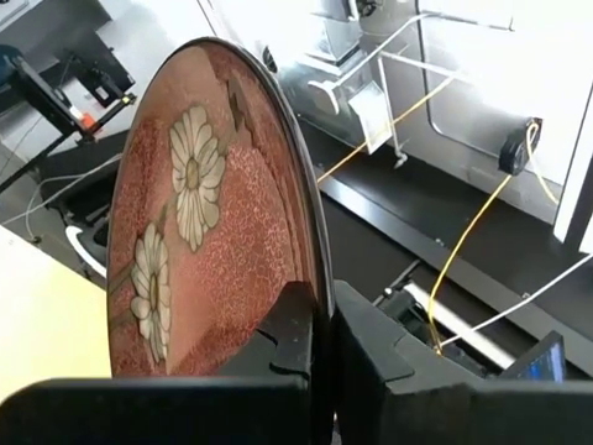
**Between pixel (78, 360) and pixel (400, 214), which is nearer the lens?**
pixel (78, 360)

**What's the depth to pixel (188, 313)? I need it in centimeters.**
about 17.3 cm

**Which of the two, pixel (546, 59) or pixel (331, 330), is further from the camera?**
pixel (546, 59)

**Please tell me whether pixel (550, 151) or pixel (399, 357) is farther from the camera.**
pixel (550, 151)

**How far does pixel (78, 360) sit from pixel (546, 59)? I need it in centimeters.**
about 292.6 cm

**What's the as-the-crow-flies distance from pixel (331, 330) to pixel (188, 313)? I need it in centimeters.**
about 10.5 cm

